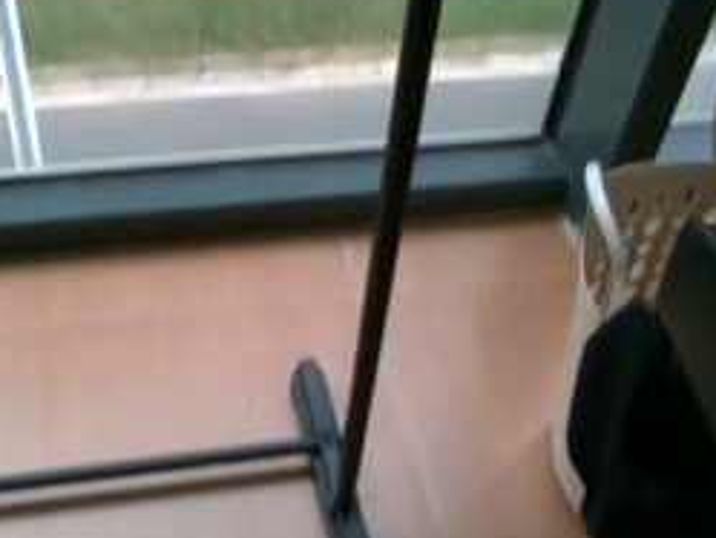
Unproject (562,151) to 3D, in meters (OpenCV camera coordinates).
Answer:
(0.272, -0.160, 1.322)

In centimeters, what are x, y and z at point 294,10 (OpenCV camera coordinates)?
(-8.6, -33.4, 121.5)

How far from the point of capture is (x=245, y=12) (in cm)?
119.9

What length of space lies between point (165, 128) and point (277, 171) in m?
0.162

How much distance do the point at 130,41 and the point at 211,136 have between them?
168 millimetres

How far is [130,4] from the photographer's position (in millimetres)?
1147

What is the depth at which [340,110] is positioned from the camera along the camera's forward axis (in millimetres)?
1294

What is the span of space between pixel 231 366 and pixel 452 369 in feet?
0.817

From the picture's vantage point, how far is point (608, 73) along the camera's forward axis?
1186 millimetres

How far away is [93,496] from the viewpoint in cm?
88.7

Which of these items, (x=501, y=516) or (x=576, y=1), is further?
(x=576, y=1)

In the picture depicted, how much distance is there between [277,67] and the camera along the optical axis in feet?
4.111

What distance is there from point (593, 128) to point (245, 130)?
0.453 m

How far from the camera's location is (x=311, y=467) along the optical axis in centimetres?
94.5

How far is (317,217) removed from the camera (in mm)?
1205

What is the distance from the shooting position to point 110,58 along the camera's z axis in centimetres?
118.2

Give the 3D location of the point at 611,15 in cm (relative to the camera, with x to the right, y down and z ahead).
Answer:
(29.8, -30.4, 117.1)

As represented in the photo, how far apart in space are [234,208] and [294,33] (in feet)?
0.824

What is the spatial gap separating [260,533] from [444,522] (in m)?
0.183
